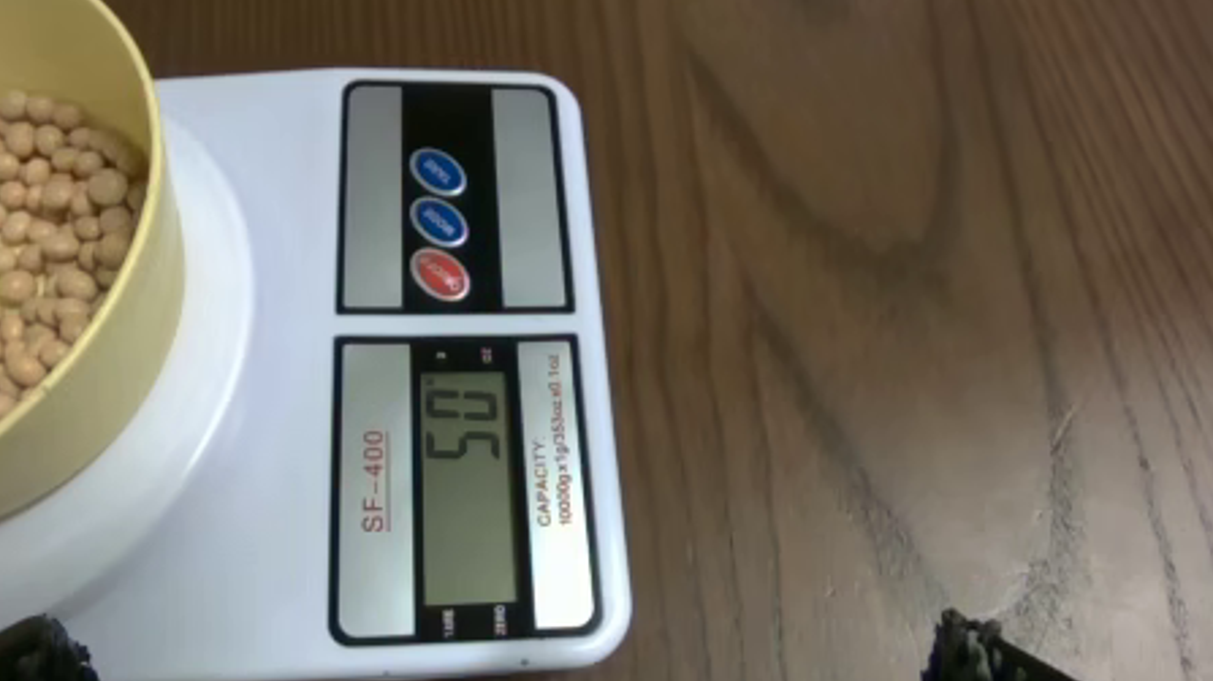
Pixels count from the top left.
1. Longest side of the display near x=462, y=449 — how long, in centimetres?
About 5.1 cm.
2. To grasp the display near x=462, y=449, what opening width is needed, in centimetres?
About 1.9 cm.
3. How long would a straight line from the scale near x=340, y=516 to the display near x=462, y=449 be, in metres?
About 0.030 m.
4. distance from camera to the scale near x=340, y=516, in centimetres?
About 18.6 cm.
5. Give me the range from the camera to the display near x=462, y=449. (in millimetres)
About 195 mm.
